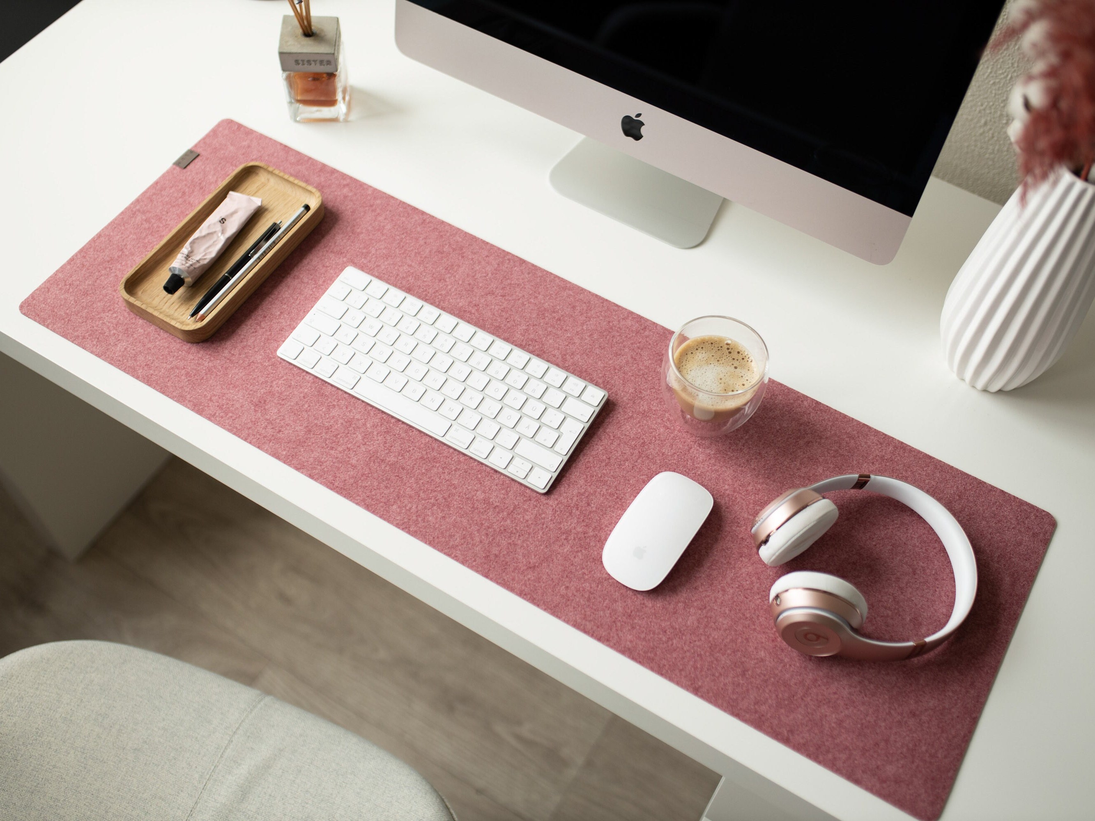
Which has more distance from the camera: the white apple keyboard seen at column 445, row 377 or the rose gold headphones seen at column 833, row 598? The white apple keyboard, it's more distant.
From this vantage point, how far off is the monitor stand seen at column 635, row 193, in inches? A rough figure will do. I'd say 46 inches.
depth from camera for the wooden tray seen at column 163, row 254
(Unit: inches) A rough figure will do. Depth: 43 inches.
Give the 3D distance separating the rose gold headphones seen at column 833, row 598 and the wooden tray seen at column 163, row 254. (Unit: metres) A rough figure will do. Looks like 0.68 metres.
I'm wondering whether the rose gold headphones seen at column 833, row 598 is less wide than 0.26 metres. Yes.
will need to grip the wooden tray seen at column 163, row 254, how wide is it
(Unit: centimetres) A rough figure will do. About 9 centimetres across.
